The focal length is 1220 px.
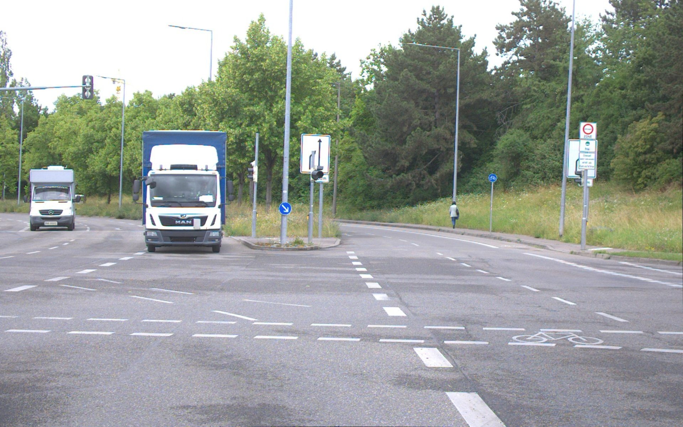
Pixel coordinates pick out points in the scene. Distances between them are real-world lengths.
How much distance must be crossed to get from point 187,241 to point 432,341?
24.0 metres

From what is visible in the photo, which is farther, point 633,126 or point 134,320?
point 633,126

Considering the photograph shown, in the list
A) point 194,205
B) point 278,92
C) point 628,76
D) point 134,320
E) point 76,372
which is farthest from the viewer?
point 628,76

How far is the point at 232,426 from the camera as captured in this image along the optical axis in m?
8.12

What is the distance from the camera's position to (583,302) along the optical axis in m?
20.0

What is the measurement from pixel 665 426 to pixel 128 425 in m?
3.65

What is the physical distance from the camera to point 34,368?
1067 cm

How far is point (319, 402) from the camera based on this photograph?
9146 mm

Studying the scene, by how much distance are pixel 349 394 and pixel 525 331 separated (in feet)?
18.3

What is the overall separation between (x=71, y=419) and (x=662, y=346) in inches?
289

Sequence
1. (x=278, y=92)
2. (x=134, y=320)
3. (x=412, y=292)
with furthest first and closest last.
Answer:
(x=278, y=92)
(x=412, y=292)
(x=134, y=320)

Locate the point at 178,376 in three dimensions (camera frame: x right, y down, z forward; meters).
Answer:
(-1.36, 1.40, 10.27)

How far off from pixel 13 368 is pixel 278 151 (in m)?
50.7

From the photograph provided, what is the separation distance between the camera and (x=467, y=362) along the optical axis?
1156cm

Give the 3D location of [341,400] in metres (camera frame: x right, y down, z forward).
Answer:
(0.02, 1.43, 9.20)

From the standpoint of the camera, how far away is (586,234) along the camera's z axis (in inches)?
1997

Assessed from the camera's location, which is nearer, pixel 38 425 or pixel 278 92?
pixel 38 425

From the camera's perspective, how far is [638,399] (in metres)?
9.53

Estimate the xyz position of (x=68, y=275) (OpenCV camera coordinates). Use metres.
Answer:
(-5.56, 1.36, 24.99)

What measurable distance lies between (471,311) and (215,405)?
9.13 m

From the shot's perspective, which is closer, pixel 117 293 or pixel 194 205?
pixel 117 293

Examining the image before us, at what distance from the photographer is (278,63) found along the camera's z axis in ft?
194

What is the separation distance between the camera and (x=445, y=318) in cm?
1639
